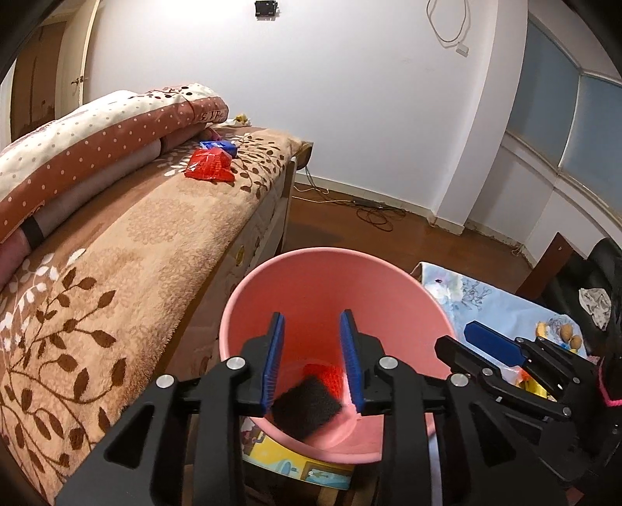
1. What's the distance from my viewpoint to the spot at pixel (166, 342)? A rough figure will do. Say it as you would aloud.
nineteen centimetres
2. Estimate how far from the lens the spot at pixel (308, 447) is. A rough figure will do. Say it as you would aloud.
twelve centimetres
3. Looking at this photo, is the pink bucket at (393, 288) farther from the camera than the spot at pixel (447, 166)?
nope
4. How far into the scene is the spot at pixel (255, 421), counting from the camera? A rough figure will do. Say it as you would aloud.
twelve centimetres
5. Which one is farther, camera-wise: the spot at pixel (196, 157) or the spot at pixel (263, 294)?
the spot at pixel (196, 157)
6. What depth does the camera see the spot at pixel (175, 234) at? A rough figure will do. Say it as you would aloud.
twenty-eight centimetres
